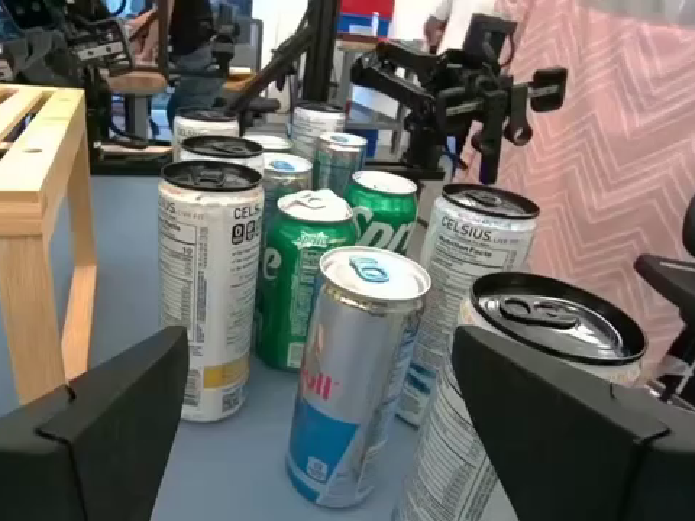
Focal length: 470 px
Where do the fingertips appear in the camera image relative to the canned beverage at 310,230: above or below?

Below

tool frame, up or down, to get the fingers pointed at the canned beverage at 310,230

Down

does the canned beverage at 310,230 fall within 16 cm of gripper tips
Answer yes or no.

No

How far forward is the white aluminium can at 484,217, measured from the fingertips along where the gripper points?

Approximately 15.2 cm

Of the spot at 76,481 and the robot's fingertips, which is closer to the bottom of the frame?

The spot at 76,481

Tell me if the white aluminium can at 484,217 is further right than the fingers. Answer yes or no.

Yes

